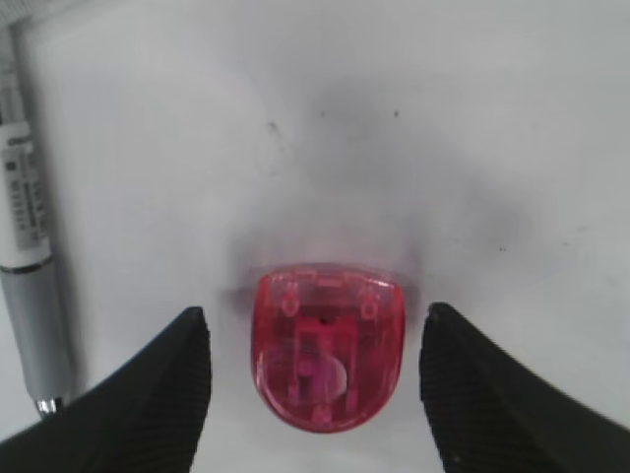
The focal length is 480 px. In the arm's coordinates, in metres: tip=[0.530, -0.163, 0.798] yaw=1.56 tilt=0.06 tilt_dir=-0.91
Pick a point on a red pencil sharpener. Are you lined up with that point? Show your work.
Red pencil sharpener: pixel (329, 346)
Where the gripper would land: (312, 319)
Offset right in the picture ≈ 0.004 m
Offset up in the picture ≈ -0.002 m
Picture right, in the arm's axes = (cos(yaw), sin(yaw)) = (cos(1.56), sin(1.56)) = (0.011, 1.000)
Picture up, in the arm's axes = (-sin(yaw), cos(yaw)) = (-1.000, 0.011)
Move = offset right × picture right + offset up × picture up = 0.004 × (0.011, 1.000) + (-0.002) × (-1.000, 0.011) = (0.002, 0.004) m
Target = tip + move = (0.530, -0.163) + (0.002, 0.004) = (0.532, -0.159) m
Length of the move = √(0.002² + 0.004²) = 0.004 m
Lined up (within 0.02 m)? 0.004 < 0.02, so yes
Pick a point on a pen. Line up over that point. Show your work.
Pen: pixel (29, 276)
Where the gripper would land: (312, 319)
Offset right in the picture ≈ -0.068 m
Offset up in the picture ≈ 0.011 m
Picture right, in the arm's axes = (cos(yaw), sin(yaw)) = (cos(1.56), sin(1.56)) = (0.011, 1.000)
Picture up, in the arm's axes = (-sin(yaw), cos(yaw)) = (-1.000, 0.011)
Move = offset right × picture right + offset up × picture up = -0.068 × (0.011, 1.000) + 0.011 × (-1.000, 0.011) = (-0.012, -0.068) m
Target = tip + move = (0.530, -0.163) + (-0.012, -0.068) = (0.518, -0.231) m
Length of the move = √((-0.012)² + (-0.068)²) = 0.069 m
Lined up to begin with (within 0.02 m)? 0.069 ≥ 0.02, so no
